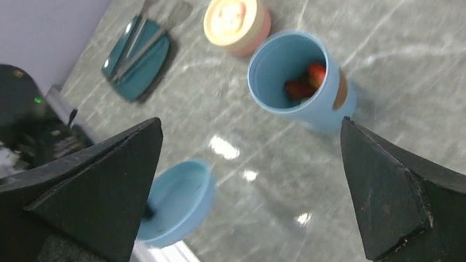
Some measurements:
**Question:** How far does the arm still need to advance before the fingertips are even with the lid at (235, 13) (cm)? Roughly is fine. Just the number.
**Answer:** 38

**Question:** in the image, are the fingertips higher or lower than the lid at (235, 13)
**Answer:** lower

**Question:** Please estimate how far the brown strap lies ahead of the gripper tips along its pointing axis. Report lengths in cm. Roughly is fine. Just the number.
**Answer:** 17

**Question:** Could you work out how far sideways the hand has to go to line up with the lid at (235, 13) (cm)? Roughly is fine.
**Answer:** 4 to the left

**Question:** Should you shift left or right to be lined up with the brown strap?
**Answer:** right

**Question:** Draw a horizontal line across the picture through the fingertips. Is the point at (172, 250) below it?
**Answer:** yes

